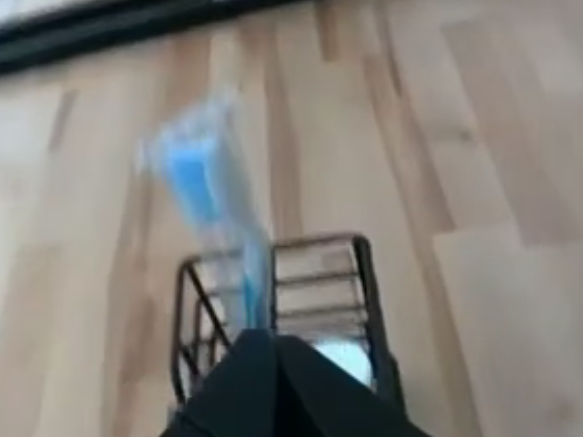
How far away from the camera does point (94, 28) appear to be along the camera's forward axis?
677mm

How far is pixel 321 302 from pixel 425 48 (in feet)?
0.88

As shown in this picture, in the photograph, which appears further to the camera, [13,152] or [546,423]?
[13,152]

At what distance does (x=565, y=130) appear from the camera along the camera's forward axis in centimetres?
46.3

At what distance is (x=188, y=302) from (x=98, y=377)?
2.76 inches

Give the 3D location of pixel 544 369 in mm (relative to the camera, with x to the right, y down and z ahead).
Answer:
(121, 74, 341)

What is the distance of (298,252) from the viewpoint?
42.2 cm

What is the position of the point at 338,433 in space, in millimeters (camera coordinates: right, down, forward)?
(5, 23, 72)

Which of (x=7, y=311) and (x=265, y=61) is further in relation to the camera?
(x=265, y=61)

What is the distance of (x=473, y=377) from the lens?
0.34 m

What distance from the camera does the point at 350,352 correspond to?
24.4 centimetres

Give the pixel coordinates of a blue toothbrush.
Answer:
[209, 196]

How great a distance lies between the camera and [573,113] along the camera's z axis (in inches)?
18.65

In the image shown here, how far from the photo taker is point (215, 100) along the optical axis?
1.874ft

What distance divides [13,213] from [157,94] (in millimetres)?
169

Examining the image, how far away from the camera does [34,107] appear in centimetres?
63.2

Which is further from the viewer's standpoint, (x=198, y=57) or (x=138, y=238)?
(x=198, y=57)

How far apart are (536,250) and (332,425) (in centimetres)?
34.5
